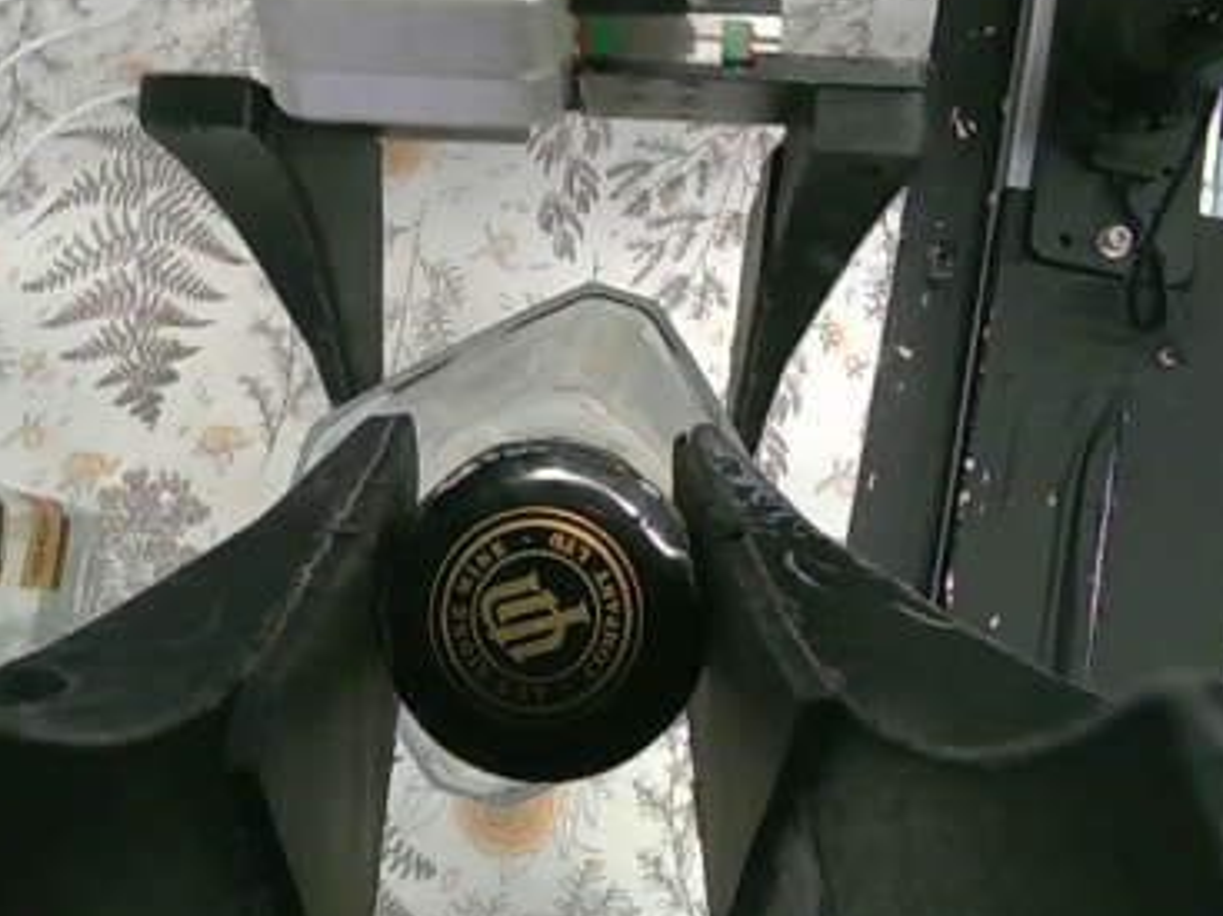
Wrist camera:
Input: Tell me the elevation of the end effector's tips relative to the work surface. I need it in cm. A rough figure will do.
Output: ~40 centimeters
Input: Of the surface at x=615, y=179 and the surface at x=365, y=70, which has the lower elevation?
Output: the surface at x=615, y=179
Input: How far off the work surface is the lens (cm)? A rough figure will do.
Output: ~55 centimeters
